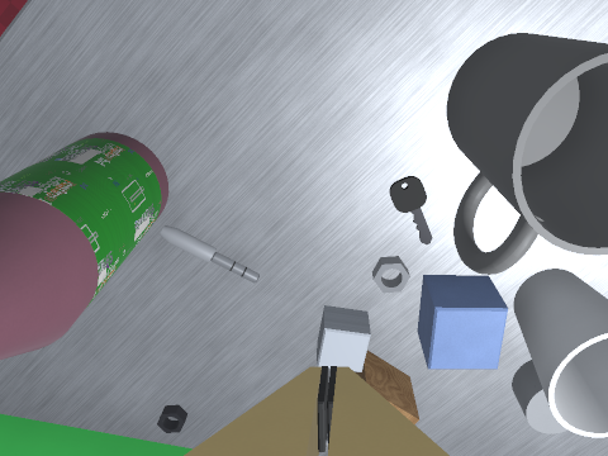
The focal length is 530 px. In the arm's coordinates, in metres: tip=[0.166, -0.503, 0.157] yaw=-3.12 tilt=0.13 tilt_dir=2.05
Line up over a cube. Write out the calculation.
Cube: pixel (343, 338)
Going straight down, the gripper lands at: (328, 219)
Offset right in the image: about 0.007 m
Offset up in the image: about -0.064 m
Image right, in the arm's axes = (cos(yaw), sin(yaw)) = (cos(-3.12), sin(-3.12)) = (-1.000, -0.022)
Image up, in the arm's axes = (-sin(yaw), cos(yaw)) = (0.022, -1.000)
Move = offset right * image right + offset up * image up = 0.007 * (-1.000, -0.022) + (-0.064) * (0.022, -1.000) = (-0.008, 0.064) m
Goal = tip + move = (0.166, -0.503) + (-0.008, 0.064) = (0.158, -0.439) m
Length of the move = sqrt((-0.008)^2 + 0.064^2) = 0.064 m
Lined up already (within 0.02 m)? 0.064 >= 0.02, so no
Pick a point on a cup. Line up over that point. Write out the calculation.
Cup: pixel (602, 371)
Going straight down, the gripper lands at: (328, 219)
Offset right in the image: about 0.155 m
Offset up in the image: about -0.080 m
Image right, in the arm's axes = (cos(yaw), sin(yaw)) = (cos(-3.12), sin(-3.12)) = (-1.000, -0.022)
Image up, in the arm's axes = (-sin(yaw), cos(yaw)) = (0.022, -1.000)
Move = offset right * image right + offset up * image up = 0.155 * (-1.000, -0.022) + (-0.080) * (0.022, -1.000) = (-0.157, 0.077) m
Goal = tip + move = (0.166, -0.503) + (-0.157, 0.077) = (0.009, -0.426) m
Length of the move = sqrt((-0.157)^2 + 0.077^2) = 0.175 m
Lined up already (within 0.02 m)? 0.175 >= 0.02, so no
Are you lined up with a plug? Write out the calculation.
Plug: pixel (205, 252)
Going straight down, the gripper lands at: (328, 219)
Offset right in the image: about -0.071 m
Offset up in the image: about -0.015 m
Image right, in the arm's axes = (cos(yaw), sin(yaw)) = (cos(-3.12), sin(-3.12)) = (-1.000, -0.022)
Image up, in the arm's axes = (-sin(yaw), cos(yaw)) = (0.022, -1.000)
Move = offset right * image right + offset up * image up = -0.071 * (-1.000, -0.022) + (-0.015) * (0.022, -1.000) = (0.071, 0.017) m
Goal = tip + move = (0.166, -0.503) + (0.071, 0.017) = (0.237, -0.486) m
Length of the move = sqrt(0.071^2 + 0.017^2) = 0.073 m
Lined up (within 0.02 m)? 0.073 >= 0.02, so no
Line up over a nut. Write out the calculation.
Nut: pixel (394, 283)
Going straight down, the gripper lands at: (328, 219)
Offset right in the image: about 0.039 m
Offset up in the image: about -0.041 m
Image right, in the arm's axes = (cos(yaw), sin(yaw)) = (cos(-3.12), sin(-3.12)) = (-1.000, -0.022)
Image up, in the arm's axes = (-sin(yaw), cos(yaw)) = (0.022, -1.000)
Move = offset right * image right + offset up * image up = 0.039 * (-1.000, -0.022) + (-0.041) * (0.022, -1.000) = (-0.040, 0.040) m
Goal = tip + move = (0.166, -0.503) + (-0.040, 0.040) = (0.126, -0.463) m
Length of the move = sqrt((-0.040)^2 + 0.040^2) = 0.057 m
Lined up already (within 0.02 m)? 0.057 >= 0.02, so no
